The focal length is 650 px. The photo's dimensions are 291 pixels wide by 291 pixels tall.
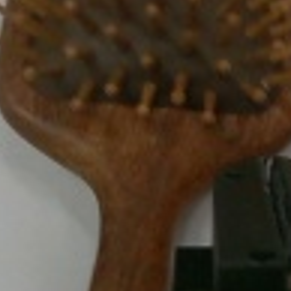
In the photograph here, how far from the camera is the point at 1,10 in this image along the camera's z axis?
6.92 inches

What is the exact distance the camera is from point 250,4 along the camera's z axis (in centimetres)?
16.3

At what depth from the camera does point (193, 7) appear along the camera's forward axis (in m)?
0.16

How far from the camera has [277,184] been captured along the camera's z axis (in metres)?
0.11

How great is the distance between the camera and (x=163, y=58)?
0.16 m

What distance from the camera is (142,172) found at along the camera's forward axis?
15.6 centimetres

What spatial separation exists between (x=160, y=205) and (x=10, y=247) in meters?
0.04

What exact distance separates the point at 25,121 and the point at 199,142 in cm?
4.3

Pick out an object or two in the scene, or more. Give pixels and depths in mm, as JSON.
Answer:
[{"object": "brush handle", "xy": [124, 256], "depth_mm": 144}]

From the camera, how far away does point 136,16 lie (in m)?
0.16

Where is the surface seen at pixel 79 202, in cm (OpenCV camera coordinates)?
(-1.7, 1.5, 17.1)

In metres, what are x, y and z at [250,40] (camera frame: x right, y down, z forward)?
(0.026, -0.026, 0.161)

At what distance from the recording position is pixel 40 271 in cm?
16.4
